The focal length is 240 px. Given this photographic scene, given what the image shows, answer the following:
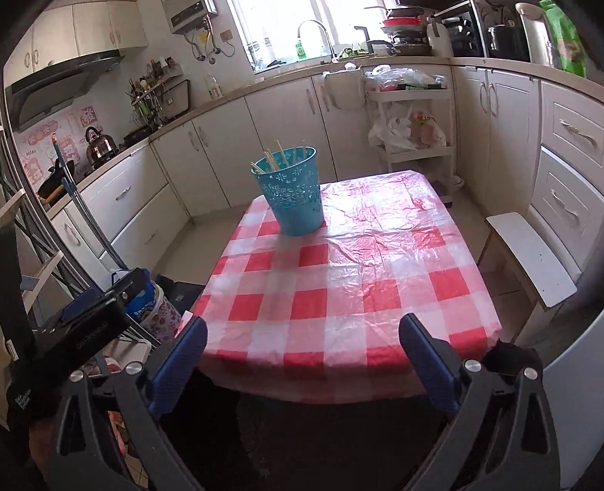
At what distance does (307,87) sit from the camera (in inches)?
39.80

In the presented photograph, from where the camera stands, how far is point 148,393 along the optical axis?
0.060 m

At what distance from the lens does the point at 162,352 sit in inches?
3.13

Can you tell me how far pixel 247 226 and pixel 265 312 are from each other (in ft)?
0.949

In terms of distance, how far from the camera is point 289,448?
1.620 ft

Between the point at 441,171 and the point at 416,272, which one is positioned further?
the point at 441,171

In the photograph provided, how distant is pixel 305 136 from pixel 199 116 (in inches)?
25.30

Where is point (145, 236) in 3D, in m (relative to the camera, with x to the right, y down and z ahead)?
(-0.968, -0.065, 1.229)

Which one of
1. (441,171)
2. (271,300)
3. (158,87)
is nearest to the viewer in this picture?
(271,300)

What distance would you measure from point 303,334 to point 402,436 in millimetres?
490

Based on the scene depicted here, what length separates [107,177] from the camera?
94.3 cm

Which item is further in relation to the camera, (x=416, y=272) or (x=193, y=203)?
(x=193, y=203)

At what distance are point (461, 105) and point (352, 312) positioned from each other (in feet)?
3.946

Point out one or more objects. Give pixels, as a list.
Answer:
- white stool (532, 260)

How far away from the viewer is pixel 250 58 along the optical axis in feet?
4.323

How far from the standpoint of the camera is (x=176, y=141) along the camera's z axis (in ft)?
4.149

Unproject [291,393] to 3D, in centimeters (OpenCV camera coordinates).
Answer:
(-1.7, 23.5, 32.3)

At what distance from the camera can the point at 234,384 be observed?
0.348 metres
